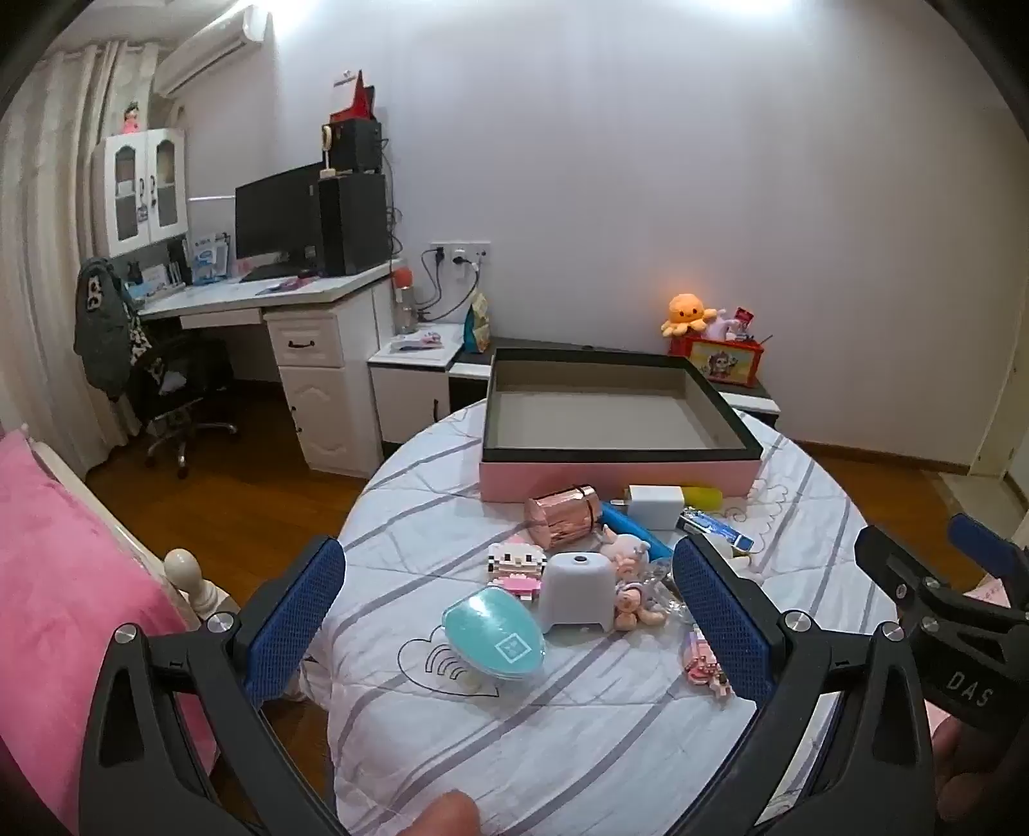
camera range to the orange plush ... 124 cm.
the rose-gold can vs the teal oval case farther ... The rose-gold can.
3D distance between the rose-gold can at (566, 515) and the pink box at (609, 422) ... 20 cm.
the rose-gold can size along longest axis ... 6 cm.
